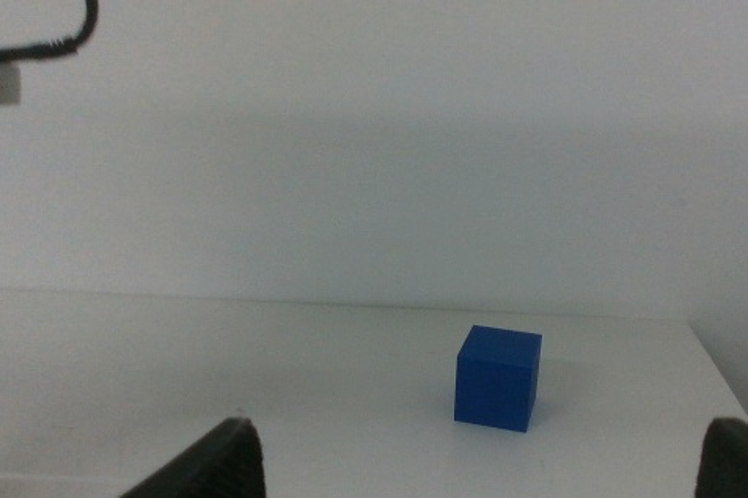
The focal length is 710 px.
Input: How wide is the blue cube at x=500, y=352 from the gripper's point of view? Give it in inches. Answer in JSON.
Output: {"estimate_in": 2.1}
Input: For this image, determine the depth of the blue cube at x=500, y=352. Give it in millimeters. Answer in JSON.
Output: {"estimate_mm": 468}
